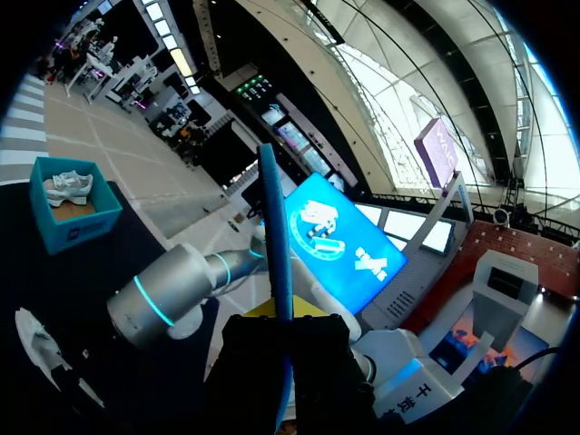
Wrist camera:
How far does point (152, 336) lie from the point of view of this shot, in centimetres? It's 18.7cm away.
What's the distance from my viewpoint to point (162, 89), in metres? Its depth is about 4.490m.
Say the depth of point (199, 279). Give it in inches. That's 9.9in.
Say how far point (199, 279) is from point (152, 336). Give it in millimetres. Around 126mm.
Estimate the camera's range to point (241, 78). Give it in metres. I'd say 5.804m.
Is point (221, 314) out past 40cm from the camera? Yes.
